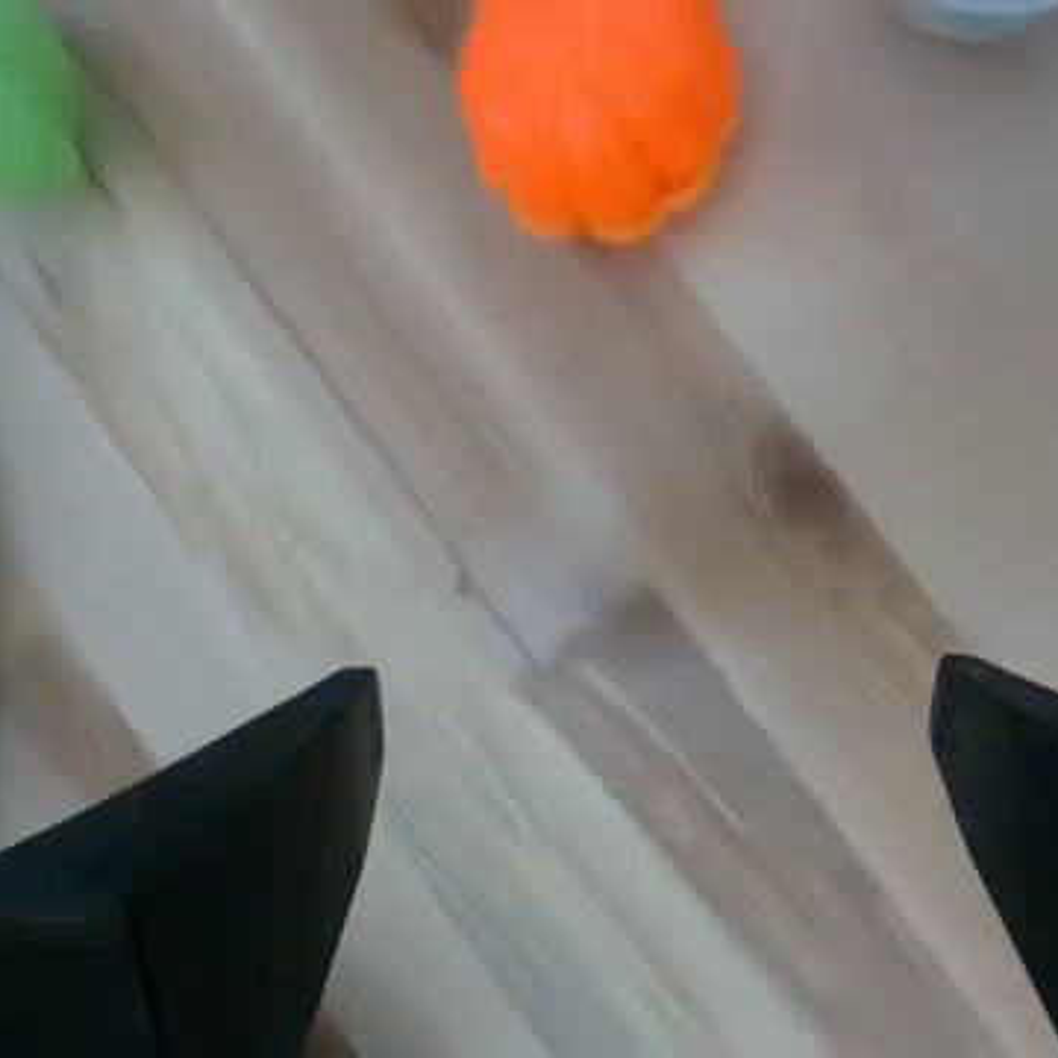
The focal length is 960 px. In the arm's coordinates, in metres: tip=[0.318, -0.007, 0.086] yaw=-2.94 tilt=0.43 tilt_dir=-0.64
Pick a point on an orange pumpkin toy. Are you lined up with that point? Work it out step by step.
Orange pumpkin toy: pixel (598, 77)
Spot straight below the gripper: (746, 617)
Gap right in the picture ≈ -0.020 m
Gap up in the picture ≈ 0.096 m
Picture right, in the arm's axes = (cos(yaw), sin(yaw)) = (cos(-2.94), sin(-2.94)) = (-0.980, -0.200)
Picture up, in the arm's axes = (-sin(yaw), cos(yaw)) = (0.200, -0.980)
Move = gap right * picture right + gap up * picture up = -0.020 * (-0.980, -0.200) + 0.096 * (0.200, -0.980) = (0.039, -0.090) m
New position = tip + move = (0.318, -0.007) + (0.039, -0.090) = (0.357, -0.097) m
Distance to move = sqrt(0.039^2 + (-0.090)^2) = 0.098 m
Lined up (within 0.02 m)? 0.098 >= 0.02, so no
